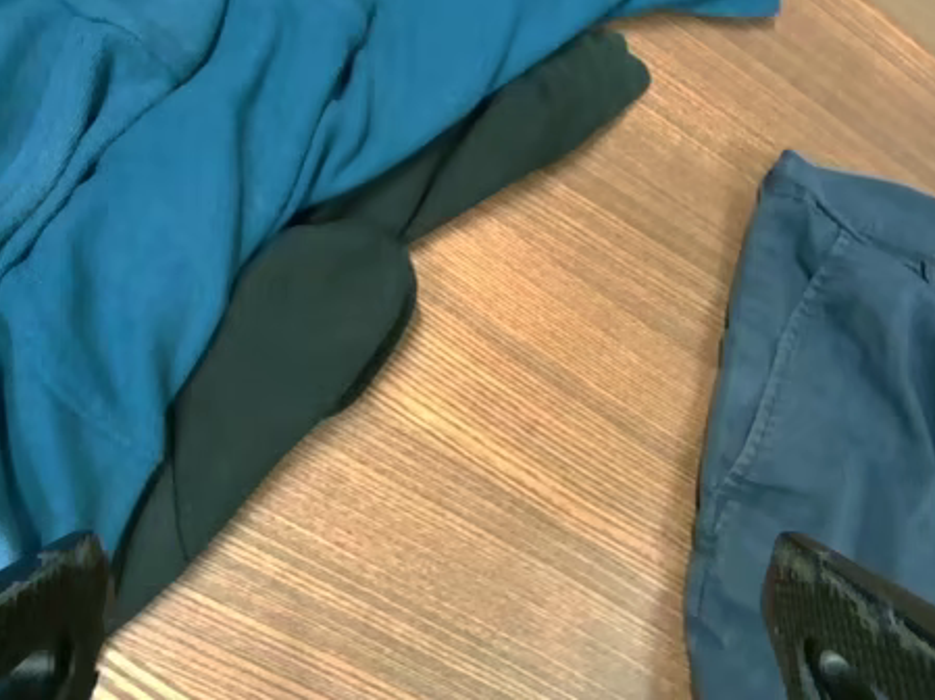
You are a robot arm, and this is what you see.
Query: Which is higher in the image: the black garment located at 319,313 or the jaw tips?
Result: the black garment located at 319,313
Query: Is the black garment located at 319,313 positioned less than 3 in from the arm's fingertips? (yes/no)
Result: no
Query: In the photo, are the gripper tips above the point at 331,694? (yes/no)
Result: yes
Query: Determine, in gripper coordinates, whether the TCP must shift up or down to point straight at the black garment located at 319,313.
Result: down
